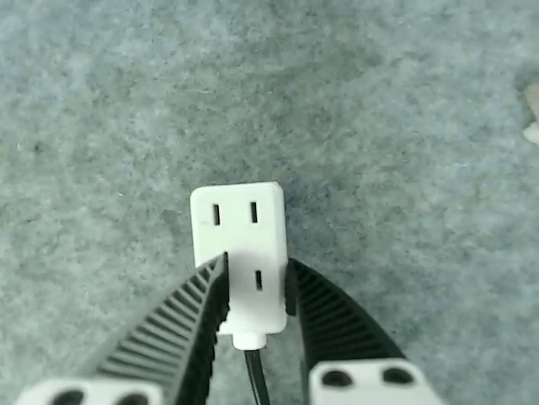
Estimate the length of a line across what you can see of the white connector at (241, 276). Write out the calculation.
True size ≈ 5.4 cm
Endpoints: (235, 185), (247, 349)
Size in the image = √((247 - 235)² + (349 - 185)²) = 164 px
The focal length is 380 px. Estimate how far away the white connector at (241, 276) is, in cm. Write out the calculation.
Depth = focal length · true size / size in the image = 380 · 5.4 / 164 = 12.5 cm
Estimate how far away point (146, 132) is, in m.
0.14
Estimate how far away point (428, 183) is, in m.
0.14
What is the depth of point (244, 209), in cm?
12.5
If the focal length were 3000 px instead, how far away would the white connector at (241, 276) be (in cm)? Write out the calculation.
Depth = focal length · true size / size in the image = 3000 · 5.4 / 164 = 98.8 cm
